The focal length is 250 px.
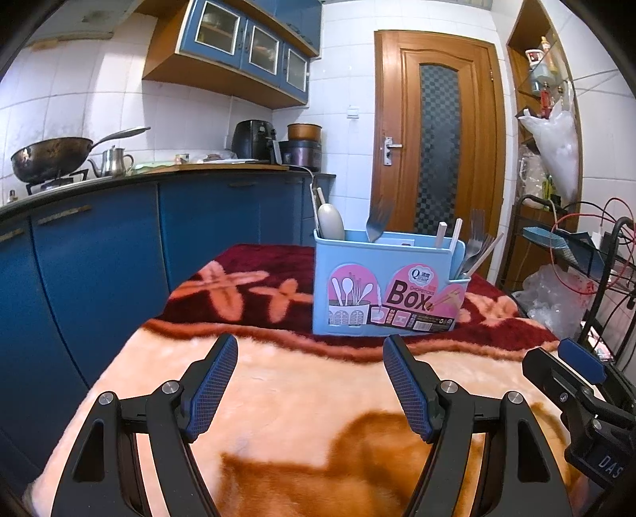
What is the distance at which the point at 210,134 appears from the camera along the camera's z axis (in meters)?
1.16

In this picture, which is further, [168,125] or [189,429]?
[168,125]

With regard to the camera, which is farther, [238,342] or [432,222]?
[432,222]

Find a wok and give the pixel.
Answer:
(47, 157)

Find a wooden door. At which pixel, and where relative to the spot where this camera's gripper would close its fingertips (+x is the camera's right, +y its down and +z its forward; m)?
(437, 158), offset (0.748, -0.716, 1.094)

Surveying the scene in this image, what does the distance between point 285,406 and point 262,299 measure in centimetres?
17.8

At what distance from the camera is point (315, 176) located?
1.39 meters

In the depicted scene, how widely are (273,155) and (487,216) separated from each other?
131.5 centimetres

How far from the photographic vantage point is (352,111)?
137.2 cm

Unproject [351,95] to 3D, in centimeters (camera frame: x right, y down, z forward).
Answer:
(26.0, -119.2, 132.7)

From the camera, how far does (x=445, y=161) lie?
3.977 feet

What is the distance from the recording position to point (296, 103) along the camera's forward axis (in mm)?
1424

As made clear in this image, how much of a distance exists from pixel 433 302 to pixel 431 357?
0.211 ft

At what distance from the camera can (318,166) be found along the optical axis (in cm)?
148.5

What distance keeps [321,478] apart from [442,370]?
154 millimetres

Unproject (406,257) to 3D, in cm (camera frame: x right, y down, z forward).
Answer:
(9.3, -1.4, 23.2)

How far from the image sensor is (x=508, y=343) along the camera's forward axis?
0.760 ft

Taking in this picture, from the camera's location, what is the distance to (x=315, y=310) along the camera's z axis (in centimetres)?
26.6

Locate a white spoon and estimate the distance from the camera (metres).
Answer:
(330, 222), 0.268 metres

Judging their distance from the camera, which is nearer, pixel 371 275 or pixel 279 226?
pixel 371 275

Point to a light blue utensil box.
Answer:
[383,284]
